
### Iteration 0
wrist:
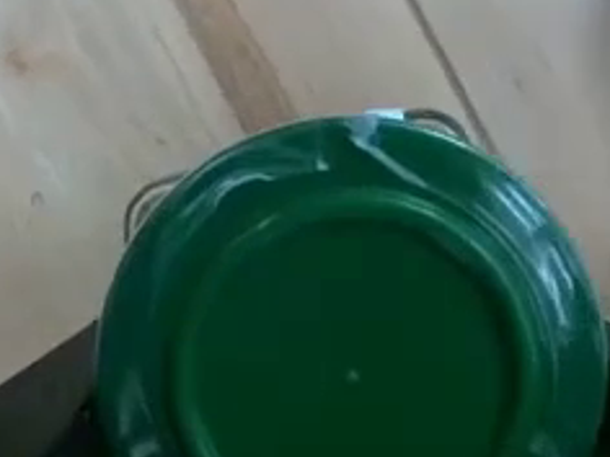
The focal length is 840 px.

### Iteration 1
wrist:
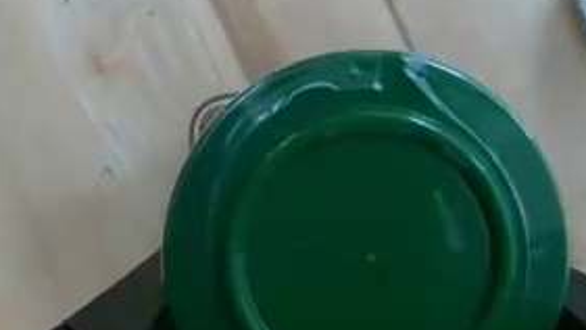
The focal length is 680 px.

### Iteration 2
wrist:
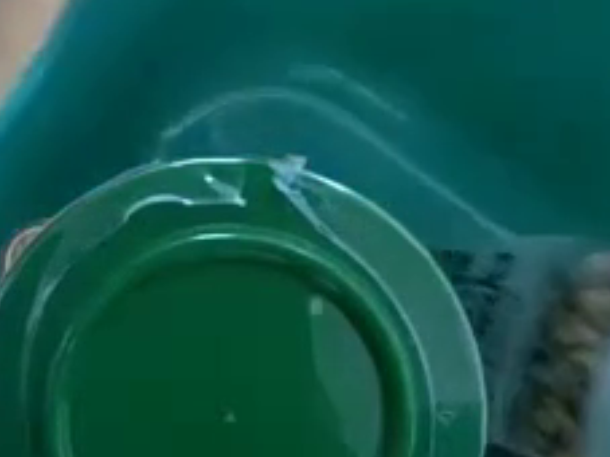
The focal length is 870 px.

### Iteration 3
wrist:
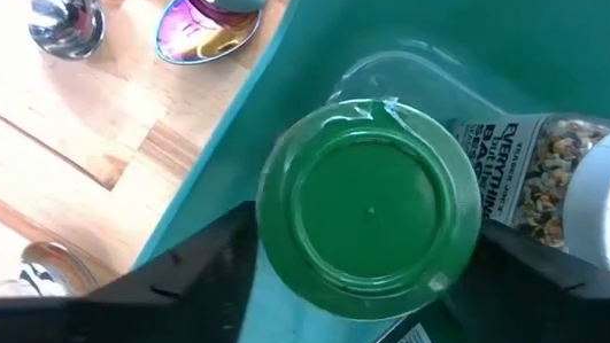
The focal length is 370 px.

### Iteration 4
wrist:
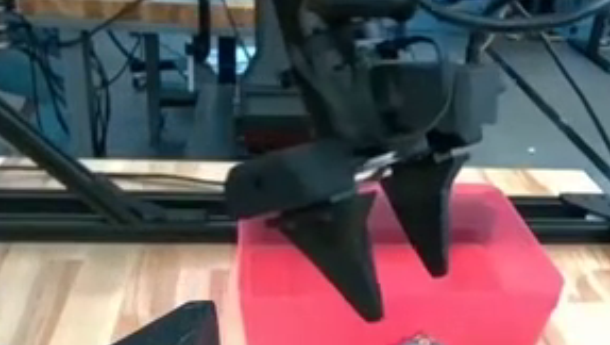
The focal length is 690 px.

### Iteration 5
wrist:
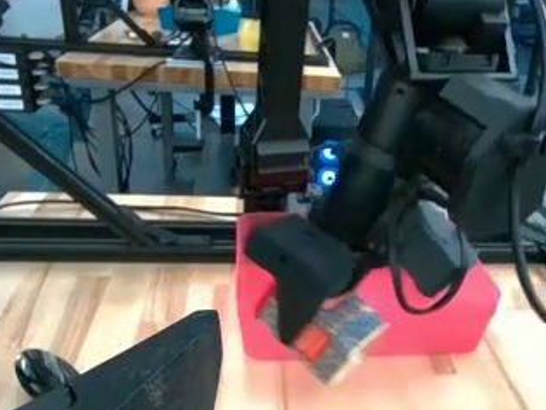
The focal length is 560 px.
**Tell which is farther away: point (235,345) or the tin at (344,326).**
point (235,345)

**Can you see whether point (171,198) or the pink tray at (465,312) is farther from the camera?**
point (171,198)

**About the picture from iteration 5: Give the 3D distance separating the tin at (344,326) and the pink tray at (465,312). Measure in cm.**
~17.0 cm

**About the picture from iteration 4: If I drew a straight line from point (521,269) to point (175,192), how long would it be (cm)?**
~35.4 cm

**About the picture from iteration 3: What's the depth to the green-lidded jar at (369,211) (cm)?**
~8.2 cm

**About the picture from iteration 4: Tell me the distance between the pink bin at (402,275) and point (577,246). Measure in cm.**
~20.7 cm

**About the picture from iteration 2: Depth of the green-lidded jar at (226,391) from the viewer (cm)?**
~7.5 cm

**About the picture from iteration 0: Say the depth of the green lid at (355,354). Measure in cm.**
~7.4 cm

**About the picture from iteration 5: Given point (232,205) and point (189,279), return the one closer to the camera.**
point (189,279)

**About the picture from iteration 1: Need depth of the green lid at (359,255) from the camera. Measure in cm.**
~7.6 cm

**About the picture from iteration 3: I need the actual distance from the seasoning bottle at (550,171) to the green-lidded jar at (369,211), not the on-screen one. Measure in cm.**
~5.6 cm

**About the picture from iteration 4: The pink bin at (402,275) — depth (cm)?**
~63.5 cm

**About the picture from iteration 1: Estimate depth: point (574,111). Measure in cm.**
~19.1 cm

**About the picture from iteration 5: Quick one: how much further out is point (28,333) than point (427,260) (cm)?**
~20.1 cm

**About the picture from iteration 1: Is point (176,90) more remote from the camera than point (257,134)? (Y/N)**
Y

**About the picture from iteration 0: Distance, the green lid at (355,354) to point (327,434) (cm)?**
~0.7 cm

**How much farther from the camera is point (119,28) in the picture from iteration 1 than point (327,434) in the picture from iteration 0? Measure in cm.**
11.0 cm

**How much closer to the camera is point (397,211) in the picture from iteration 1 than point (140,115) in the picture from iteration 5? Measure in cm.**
286.1 cm

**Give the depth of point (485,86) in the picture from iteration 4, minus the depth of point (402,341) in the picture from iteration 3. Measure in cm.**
18.3 cm

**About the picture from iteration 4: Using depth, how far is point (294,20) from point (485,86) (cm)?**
~10.9 cm

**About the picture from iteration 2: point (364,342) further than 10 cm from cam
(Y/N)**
N

